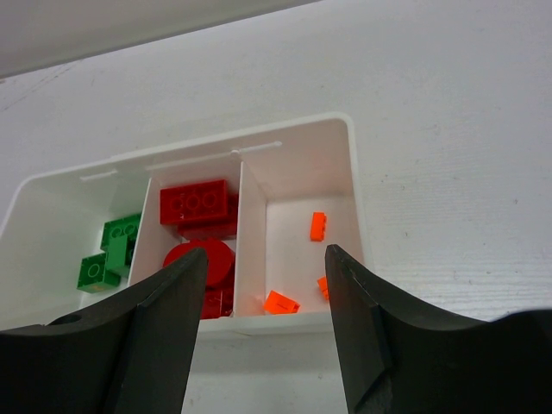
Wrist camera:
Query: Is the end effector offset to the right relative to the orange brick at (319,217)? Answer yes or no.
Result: no
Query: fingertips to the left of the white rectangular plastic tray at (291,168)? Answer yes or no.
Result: yes
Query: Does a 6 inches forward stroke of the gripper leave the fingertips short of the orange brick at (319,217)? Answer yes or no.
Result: no
